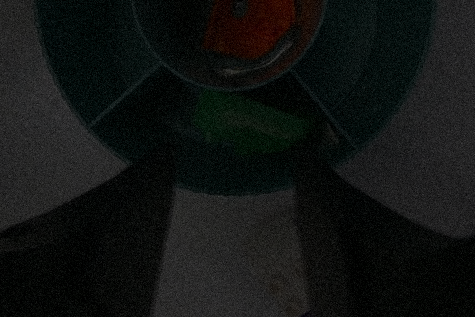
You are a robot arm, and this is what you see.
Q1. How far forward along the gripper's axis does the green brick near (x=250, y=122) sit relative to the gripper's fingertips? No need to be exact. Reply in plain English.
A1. 3 centimeters or so.

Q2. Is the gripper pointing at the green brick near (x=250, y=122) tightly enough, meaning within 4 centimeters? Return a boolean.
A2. true

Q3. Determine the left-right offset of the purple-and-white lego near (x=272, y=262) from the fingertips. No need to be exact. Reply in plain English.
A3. Should be 2 centimeters right.

